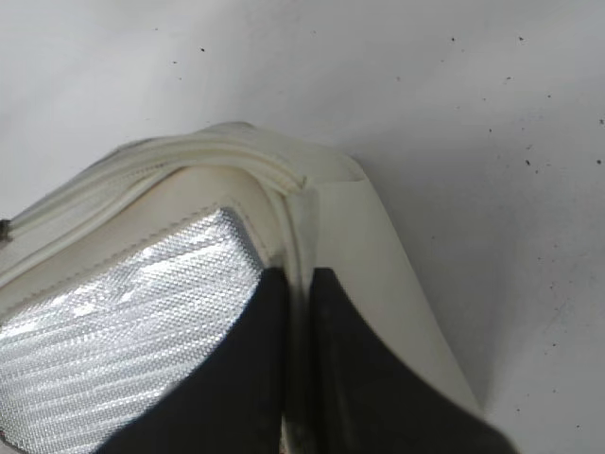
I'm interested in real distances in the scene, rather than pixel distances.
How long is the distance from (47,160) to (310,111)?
17.8 cm

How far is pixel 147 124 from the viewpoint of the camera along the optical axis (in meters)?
0.282

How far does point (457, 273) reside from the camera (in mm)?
242

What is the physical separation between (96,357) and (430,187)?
17.2 cm

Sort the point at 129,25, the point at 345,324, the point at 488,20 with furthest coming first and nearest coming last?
the point at 129,25 > the point at 488,20 > the point at 345,324

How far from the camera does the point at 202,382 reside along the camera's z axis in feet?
0.235

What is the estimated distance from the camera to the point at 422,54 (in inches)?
9.43

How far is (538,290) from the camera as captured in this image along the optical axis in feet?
0.763

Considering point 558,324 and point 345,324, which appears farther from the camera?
point 558,324

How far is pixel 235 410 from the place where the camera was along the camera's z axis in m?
0.064

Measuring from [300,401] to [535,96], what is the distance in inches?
7.63

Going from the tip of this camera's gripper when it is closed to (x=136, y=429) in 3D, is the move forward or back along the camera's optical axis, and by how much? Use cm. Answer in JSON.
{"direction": "back", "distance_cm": 6.2}

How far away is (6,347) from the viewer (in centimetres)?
17.7

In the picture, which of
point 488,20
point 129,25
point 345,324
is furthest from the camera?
point 129,25

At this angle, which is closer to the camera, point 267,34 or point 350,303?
point 350,303

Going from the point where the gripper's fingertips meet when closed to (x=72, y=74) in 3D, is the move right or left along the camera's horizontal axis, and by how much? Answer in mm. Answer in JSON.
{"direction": "left", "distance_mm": 145}

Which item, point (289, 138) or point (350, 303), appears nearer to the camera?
point (350, 303)

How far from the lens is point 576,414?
0.232m

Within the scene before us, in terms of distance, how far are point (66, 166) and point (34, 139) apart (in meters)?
0.030

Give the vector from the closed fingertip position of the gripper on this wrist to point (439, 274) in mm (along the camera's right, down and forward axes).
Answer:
(72, 9, 124)

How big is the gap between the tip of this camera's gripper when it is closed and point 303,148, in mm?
147

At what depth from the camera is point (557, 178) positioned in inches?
8.95

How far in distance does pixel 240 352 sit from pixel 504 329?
0.197 m

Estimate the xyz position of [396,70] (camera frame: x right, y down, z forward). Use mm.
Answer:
(48, -73, 243)

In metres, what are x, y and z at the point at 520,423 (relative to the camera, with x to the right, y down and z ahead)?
(0.110, 0.109, 0.239)

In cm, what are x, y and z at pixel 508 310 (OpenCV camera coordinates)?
(10.3, 5.1, 23.7)

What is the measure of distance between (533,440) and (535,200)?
12.2 cm
